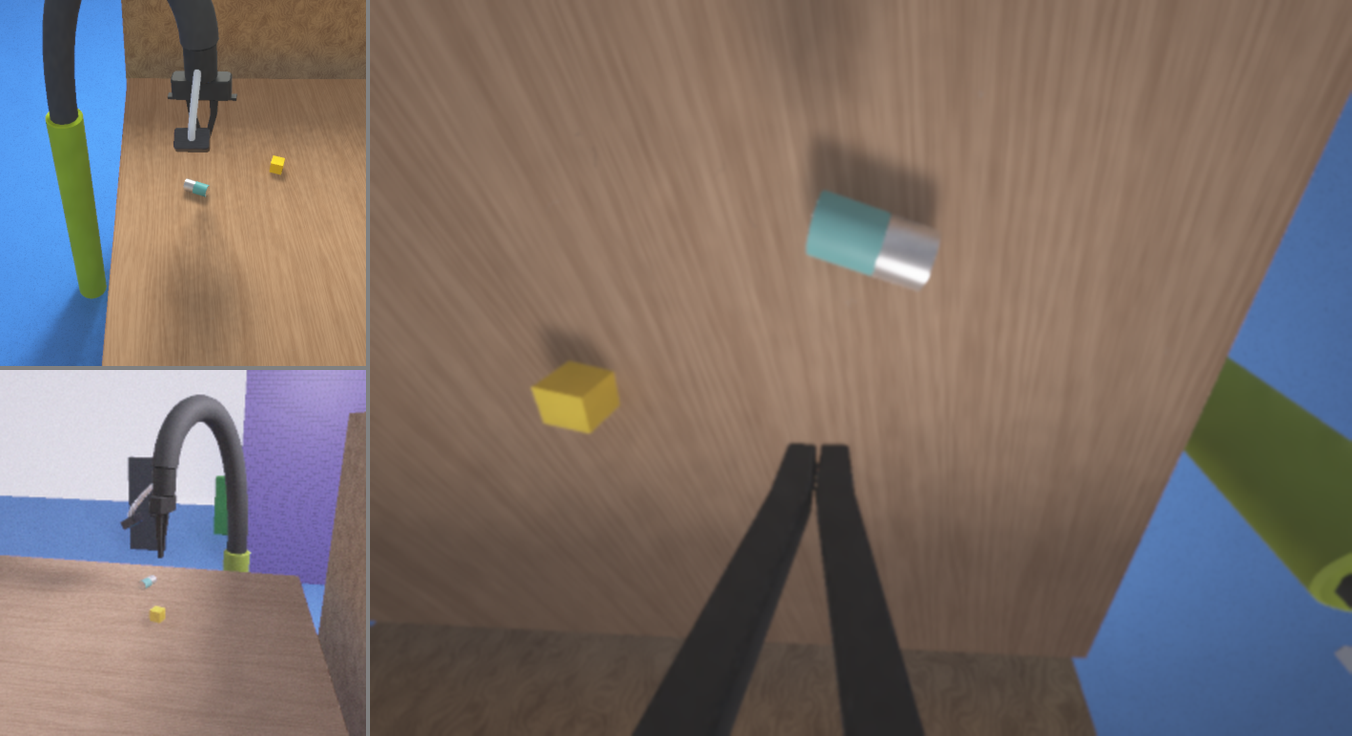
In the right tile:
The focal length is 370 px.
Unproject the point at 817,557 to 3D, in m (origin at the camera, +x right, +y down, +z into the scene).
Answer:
(-0.036, 0.160, 0.309)

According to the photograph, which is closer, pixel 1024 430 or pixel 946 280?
pixel 946 280

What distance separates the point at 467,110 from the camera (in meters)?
0.15

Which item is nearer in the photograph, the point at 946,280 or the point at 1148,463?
the point at 946,280

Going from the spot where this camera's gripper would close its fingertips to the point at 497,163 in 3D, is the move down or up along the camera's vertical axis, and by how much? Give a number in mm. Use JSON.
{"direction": "up", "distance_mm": 116}

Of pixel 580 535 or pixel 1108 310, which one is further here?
pixel 580 535

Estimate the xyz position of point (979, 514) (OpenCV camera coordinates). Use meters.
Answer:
(0.084, 0.105, 0.261)

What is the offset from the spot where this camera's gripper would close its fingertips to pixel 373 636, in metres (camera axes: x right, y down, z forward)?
(-0.740, 0.386, 0.456)

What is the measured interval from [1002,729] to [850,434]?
409 millimetres

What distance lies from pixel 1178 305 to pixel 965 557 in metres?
0.23

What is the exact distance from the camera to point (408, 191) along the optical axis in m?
0.17

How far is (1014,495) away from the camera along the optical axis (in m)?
0.25

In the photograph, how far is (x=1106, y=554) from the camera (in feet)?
0.89

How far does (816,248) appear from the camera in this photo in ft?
0.47

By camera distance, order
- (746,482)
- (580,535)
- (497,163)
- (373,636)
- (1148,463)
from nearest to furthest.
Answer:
(497,163) → (1148,463) → (746,482) → (580,535) → (373,636)

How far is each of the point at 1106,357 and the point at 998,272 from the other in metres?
0.07

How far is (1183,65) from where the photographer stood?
4.89 inches

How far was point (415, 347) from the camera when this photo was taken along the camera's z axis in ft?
0.73

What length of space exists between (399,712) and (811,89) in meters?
0.87

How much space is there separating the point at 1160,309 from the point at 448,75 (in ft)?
1.04

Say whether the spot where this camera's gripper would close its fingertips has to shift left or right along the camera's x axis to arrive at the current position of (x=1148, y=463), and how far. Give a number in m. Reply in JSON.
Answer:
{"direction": "right", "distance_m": 0.185}

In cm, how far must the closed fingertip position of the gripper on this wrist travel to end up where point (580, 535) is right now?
34.6

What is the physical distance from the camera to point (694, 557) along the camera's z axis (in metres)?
0.33

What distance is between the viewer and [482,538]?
344mm

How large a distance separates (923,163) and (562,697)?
0.72 meters

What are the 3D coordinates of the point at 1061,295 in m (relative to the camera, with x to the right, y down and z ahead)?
(0.093, -0.034, 0.171)

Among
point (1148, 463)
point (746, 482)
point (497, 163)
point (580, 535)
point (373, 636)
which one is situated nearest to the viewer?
point (497, 163)
